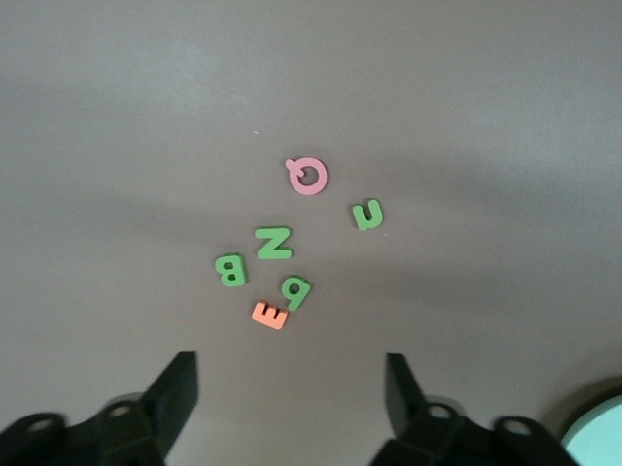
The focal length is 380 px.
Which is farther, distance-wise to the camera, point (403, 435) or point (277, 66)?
point (277, 66)

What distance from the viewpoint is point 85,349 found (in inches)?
15.85

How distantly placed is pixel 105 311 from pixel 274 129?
25.7 centimetres

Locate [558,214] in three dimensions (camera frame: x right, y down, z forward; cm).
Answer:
(21.9, -2.1, 33.4)

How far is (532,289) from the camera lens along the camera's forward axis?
356mm

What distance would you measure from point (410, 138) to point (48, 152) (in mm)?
328

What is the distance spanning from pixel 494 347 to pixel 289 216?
0.797ft

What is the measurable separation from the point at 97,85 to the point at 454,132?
0.310 m

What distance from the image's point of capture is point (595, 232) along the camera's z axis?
33.7 cm

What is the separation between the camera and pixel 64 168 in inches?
13.64

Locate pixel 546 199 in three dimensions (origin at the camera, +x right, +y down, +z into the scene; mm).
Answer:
(206, -33, 331)

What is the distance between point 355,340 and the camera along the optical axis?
38.2cm

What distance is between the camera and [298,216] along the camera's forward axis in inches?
13.69

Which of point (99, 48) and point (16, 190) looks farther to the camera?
point (16, 190)

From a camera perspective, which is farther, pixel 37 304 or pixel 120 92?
pixel 37 304

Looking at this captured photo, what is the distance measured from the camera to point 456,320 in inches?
14.54

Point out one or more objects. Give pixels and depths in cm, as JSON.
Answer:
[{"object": "brown table", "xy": [118, 116], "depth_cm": 33.0}]

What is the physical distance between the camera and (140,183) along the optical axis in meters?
0.347
